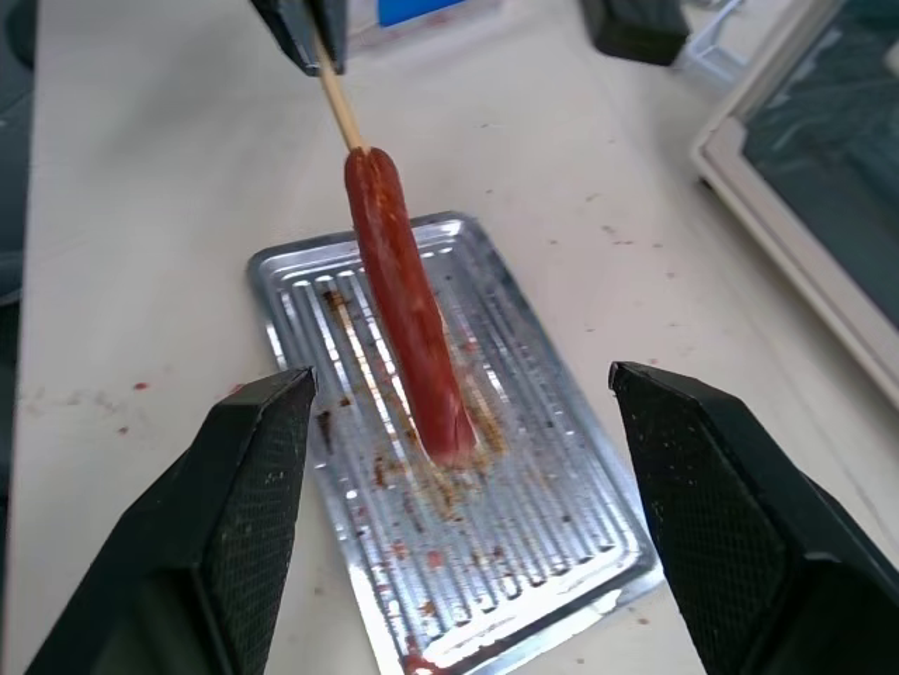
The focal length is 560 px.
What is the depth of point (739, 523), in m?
0.064
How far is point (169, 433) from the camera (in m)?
0.246
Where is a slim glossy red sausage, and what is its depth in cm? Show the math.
Pixel: (403, 317)
Opposite edges: (381, 315), (433, 299)
Span in the image = sqrt((433 - 381)^2 + (315 - 299)^2) = 54 px
Physical span ≈ 1.8 cm
Distance from the camera = focal length * physical span / span in the image = 560 * 1.8 / 54 = 18.7 cm
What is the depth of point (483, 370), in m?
0.291
